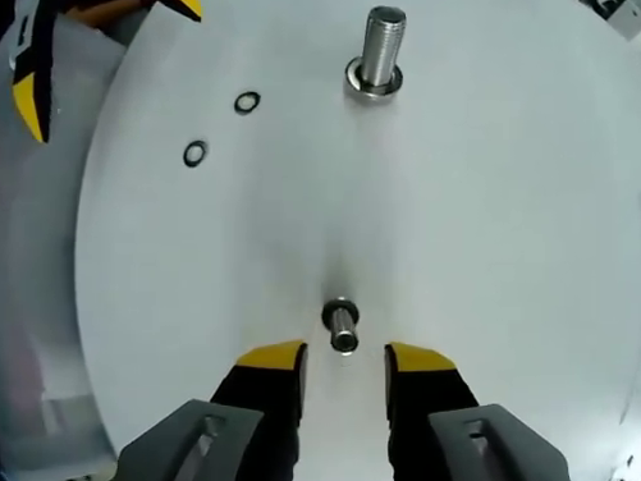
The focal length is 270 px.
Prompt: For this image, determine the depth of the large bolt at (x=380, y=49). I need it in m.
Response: The depth is 0.112 m.

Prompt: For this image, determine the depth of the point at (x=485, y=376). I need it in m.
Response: The depth is 0.134 m.

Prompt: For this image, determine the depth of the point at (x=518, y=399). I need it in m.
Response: The depth is 0.130 m.

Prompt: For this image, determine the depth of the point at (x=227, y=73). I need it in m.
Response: The depth is 0.166 m.

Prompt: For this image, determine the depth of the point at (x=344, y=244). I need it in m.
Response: The depth is 0.148 m.

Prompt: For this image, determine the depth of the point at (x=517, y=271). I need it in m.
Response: The depth is 0.141 m.

